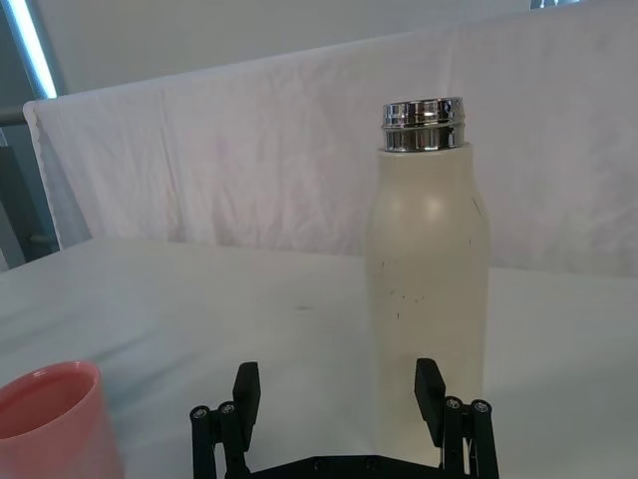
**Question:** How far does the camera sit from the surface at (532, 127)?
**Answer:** 0.495 m.

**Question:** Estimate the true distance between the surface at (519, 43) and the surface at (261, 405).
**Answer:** 0.499 m.

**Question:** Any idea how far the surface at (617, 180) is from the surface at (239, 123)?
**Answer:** 0.562 m.

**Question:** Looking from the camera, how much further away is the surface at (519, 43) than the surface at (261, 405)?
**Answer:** 0.143 m.

